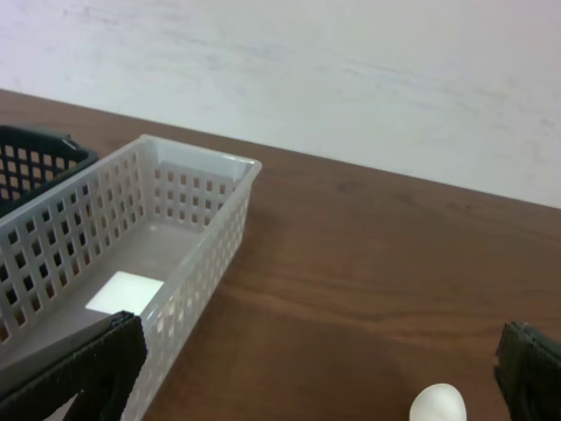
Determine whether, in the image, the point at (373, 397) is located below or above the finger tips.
Below.
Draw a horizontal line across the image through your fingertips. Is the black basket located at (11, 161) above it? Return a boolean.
True.
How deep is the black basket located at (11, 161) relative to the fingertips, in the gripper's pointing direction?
25.1 centimetres.
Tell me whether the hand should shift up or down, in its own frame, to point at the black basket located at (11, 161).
Down.
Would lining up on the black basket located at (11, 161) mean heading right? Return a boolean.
False
